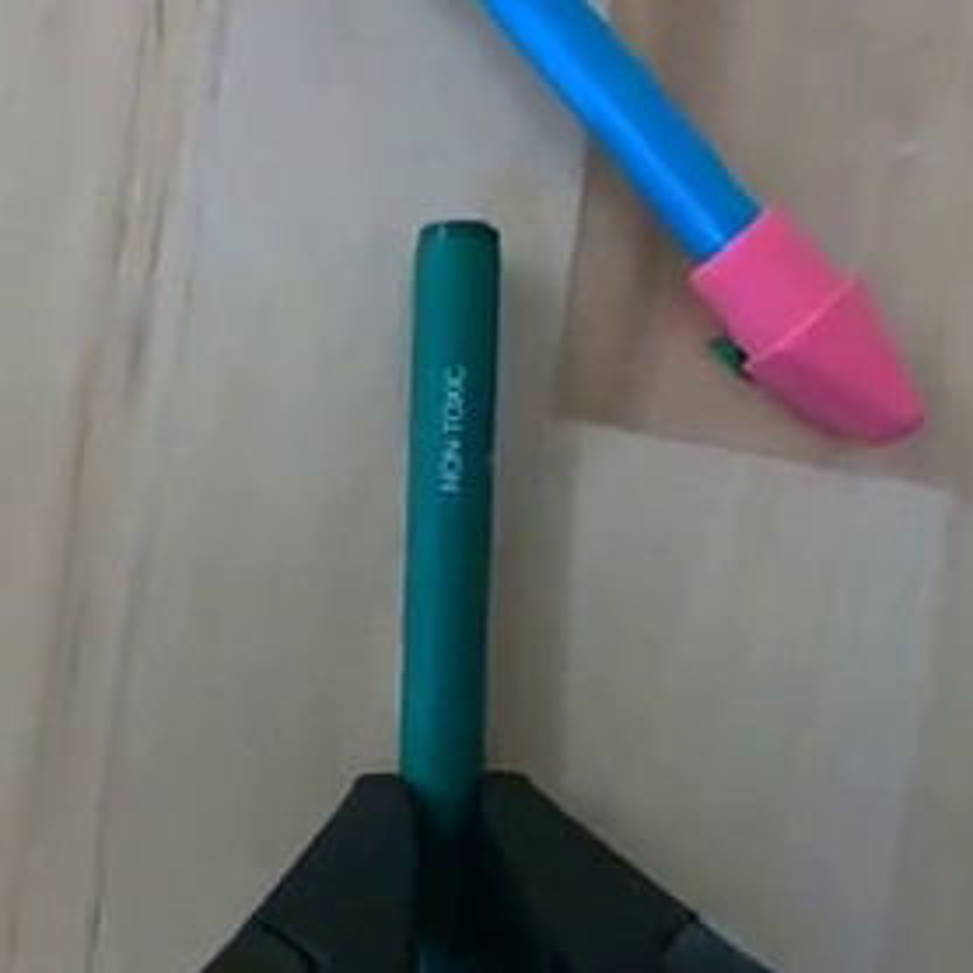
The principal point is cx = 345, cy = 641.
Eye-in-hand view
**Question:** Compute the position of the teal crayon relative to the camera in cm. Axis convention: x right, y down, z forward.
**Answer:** (0.9, -3.3, 9.6)

